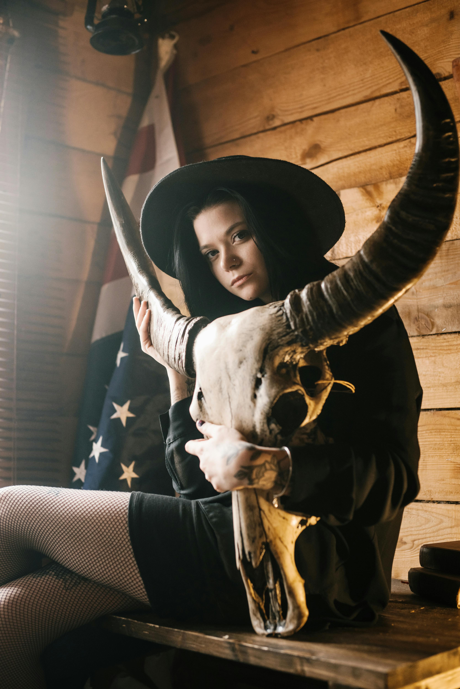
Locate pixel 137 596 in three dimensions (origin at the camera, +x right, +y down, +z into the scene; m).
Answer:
(-0.17, 0.46, 1.00)

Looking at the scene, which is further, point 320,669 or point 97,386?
point 97,386

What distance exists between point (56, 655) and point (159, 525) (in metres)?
0.31

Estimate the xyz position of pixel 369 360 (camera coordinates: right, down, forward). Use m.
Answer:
(0.24, 0.03, 0.95)

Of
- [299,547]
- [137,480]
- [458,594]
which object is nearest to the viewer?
[299,547]

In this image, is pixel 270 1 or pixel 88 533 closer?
pixel 88 533

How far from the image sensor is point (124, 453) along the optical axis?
174 cm

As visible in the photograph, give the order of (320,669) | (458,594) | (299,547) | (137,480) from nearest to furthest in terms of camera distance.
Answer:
(320,669)
(299,547)
(458,594)
(137,480)

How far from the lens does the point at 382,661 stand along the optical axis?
0.71 metres

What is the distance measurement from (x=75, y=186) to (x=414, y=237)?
1.62 m

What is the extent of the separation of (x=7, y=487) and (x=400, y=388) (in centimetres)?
79

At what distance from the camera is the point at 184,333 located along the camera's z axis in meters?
0.95

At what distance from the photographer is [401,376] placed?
0.93m

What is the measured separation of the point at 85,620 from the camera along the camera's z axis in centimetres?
103

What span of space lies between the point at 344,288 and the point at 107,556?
644 millimetres

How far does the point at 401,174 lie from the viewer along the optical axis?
1599 mm

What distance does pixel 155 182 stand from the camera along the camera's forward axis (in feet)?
6.59

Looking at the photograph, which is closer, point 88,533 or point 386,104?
point 88,533

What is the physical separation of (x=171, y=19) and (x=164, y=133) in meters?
0.55

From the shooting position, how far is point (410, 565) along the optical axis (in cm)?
149

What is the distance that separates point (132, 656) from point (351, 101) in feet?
5.31

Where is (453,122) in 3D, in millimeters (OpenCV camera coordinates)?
(296, -295, 730)

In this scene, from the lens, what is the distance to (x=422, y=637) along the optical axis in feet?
2.79
